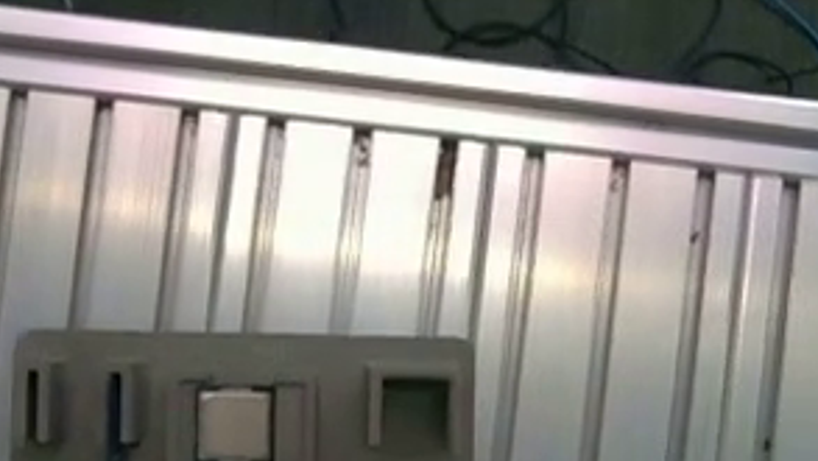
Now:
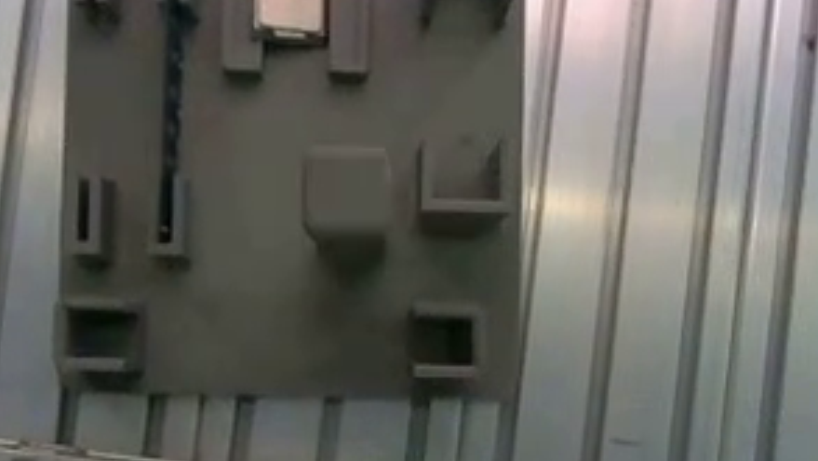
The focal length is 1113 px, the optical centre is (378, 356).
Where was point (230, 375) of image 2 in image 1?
out of view
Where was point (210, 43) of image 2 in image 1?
out of view
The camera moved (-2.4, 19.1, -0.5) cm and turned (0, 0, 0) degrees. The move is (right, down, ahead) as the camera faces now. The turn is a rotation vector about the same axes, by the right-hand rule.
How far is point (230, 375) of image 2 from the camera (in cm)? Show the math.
In image 1: out of view, so can't triangulate
Estimated depth ~ 49.9 cm
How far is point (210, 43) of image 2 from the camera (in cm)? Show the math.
In image 1: out of view, so can't triangulate
Estimated depth ~ 50.1 cm
